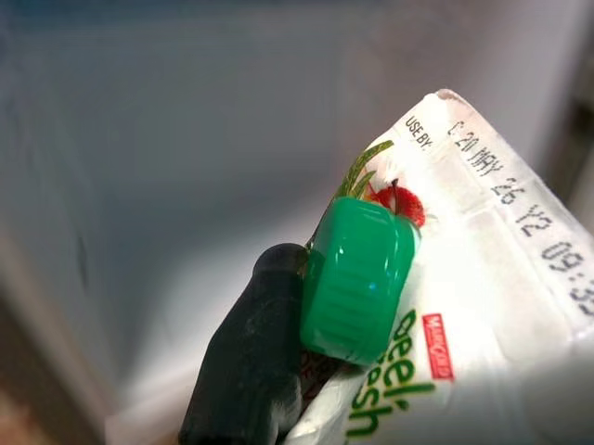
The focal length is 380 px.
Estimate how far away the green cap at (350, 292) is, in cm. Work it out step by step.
Real size ≈ 2.7 cm
Edges: (333, 356), (375, 204)
Size in pixels = √((375 − 333)² + (356 − 204)²) = 158 px
Depth = focal length × real size ÷ size in pixels = 380 × 2.7 ÷ 158 = 6.5 cm
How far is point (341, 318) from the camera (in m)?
0.061
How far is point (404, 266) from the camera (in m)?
0.064
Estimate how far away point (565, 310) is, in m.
0.076
